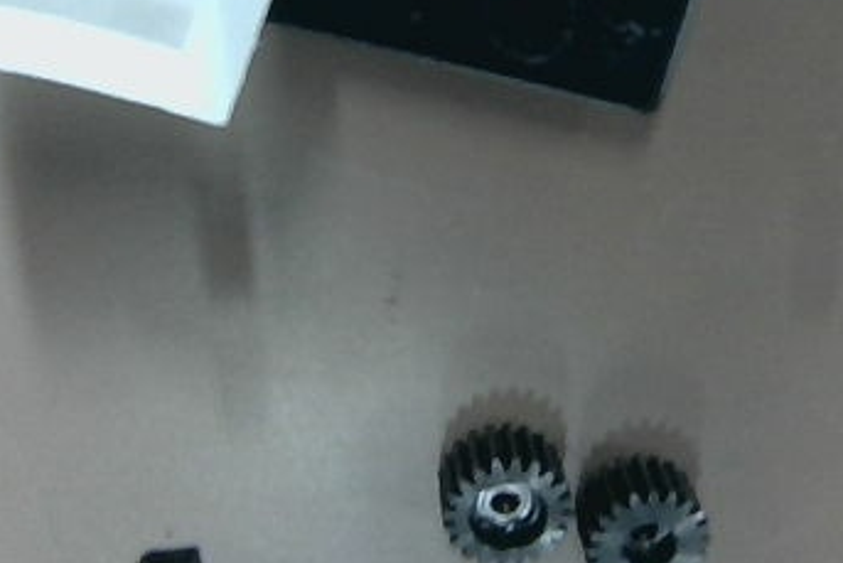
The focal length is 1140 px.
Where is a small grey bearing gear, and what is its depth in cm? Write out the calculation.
Location: (507, 502)
Opposite edges: (482, 428), (524, 562)
Apparent span = sqrt((524 - 482)^2 + (562 - 428)^2) = 140 px
Real span: about 2.5 cm
Depth = focal length * real span / apparent span = 1140 * 2.5 / 140 = 20.4 cm
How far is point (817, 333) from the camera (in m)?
0.19
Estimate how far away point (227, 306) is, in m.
0.18
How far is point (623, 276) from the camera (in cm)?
18.6
